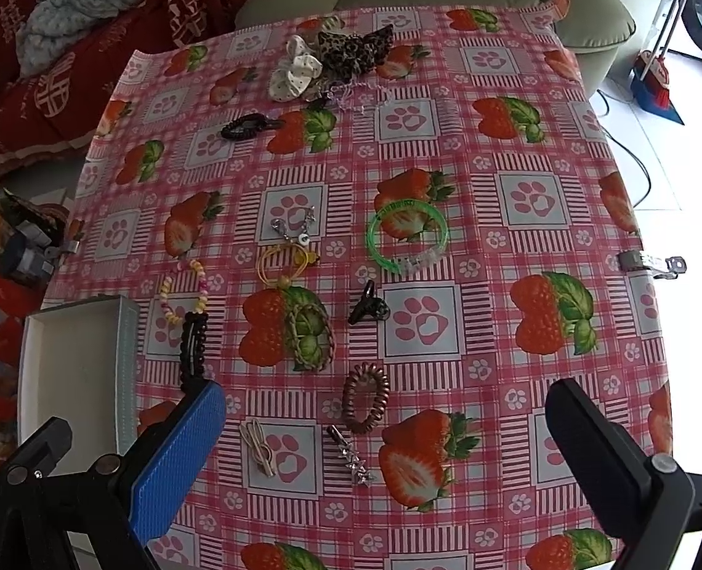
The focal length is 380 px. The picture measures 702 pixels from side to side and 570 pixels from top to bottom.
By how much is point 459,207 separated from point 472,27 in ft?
1.171

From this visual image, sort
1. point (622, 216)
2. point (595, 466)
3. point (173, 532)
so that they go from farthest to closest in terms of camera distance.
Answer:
point (622, 216), point (173, 532), point (595, 466)

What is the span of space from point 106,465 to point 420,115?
445 millimetres

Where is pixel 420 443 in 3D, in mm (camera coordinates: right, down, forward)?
(56, 132, 292)

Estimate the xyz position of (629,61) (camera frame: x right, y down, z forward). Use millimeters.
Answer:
(1073, -886, 991)

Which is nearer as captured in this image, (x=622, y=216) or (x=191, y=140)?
(x=622, y=216)

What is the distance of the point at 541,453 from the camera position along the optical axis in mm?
269

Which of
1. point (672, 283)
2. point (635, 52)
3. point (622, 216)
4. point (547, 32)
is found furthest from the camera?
point (635, 52)

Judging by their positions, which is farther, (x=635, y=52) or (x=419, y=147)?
(x=635, y=52)

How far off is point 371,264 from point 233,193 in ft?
0.615

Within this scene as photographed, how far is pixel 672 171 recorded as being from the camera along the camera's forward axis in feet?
3.012

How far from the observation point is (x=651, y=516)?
0.045 m

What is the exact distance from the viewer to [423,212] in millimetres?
366

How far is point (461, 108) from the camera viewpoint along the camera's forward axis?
40.8 cm

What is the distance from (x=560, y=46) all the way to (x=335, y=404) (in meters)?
0.602

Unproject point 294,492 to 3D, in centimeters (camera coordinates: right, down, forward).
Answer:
(-5.3, 18.1, 29.4)

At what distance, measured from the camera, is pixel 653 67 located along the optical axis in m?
0.889

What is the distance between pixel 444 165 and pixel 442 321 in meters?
0.171

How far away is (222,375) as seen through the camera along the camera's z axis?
34.2cm

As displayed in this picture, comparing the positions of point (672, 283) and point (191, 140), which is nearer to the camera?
point (191, 140)

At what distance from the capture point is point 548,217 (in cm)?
34.3

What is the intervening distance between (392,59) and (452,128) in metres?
0.164

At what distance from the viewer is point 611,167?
352 mm
